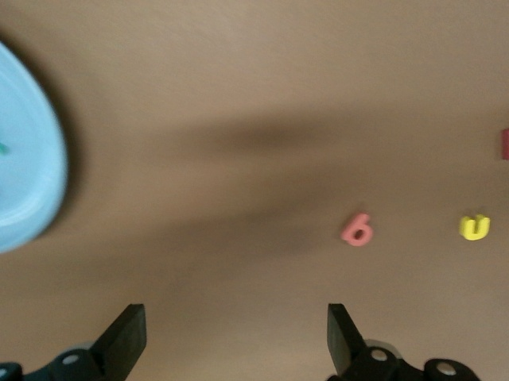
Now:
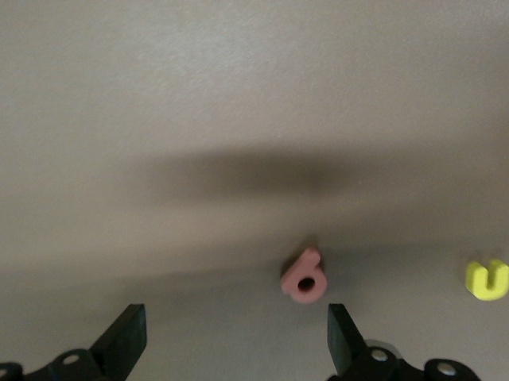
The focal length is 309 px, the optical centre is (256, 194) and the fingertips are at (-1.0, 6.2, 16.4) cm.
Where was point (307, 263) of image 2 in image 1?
[359, 221]
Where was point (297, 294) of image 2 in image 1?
[352, 240]
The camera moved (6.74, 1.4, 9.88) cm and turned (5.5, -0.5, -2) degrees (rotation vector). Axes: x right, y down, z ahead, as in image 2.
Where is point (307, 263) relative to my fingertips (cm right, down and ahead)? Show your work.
Match in image 1: (359, 221)
Lens distortion: small
Without the rotation = (359, 221) rotated by (-5.5, 0.5, 2) degrees = (362, 255)
Shift in x = 362 − 307 = 55 px
Pixels from centre = 362 − 256 = 106 px
Depth = (focal length × move right − pixels from centre × move ahead) / shift = (309 × 6.74 − 106 × 9.88) / 55 = (2082.66 − 1047.28) / 55 = 1035.38 / 55 = 18.8 cm
Right of the camera = (x − centre x) × depth / focal length = (307 − 256) × 18.8 / 309 = 3.1 cm
Down from the camera = (y − centre y) × depth / focal length = (263 − 194) × 18.8 / 309 = 4.2 cm
Offset = (right, down, depth) − fingertips = (3.1, 4.2, 18.8) − (-1.0, 6.2, 16.4) = (4.1, -2.0, 2.4) cm
Between the fingers? no
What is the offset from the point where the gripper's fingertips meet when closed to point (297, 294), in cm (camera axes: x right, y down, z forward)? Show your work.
Match in image 1: (352, 240)
Lens distortion: small
Without the rotation = (352, 240) rotated by (-5.5, 0.5, 2) degrees = (355, 275)
Shift in x = 355 − 297 = 58 px
Pixels from centre = 355 − 256 = 99 px
Depth = (focal length × move right − pixels from centre × move ahead) / shift = (309 × 6.74 − 99 × 9.88) / 58 = (2082.66 − 978.12) / 58 = 1104.54 / 58 = 19.0 cm
Right of the camera = (x − centre x) × depth / focal length = (297 − 256) × 19.0 / 309 = 2.5 cm
Down from the camera = (y − centre y) × depth / focal length = (294 − 194) × 19.0 / 309 = 6.1 cm
Offset = (right, down, depth) − fingertips = (2.5, 6.1, 19.0) − (-1.0, 6.2, 16.4) = (3.5, -0.1, 2.6) cm
Between the fingers? no
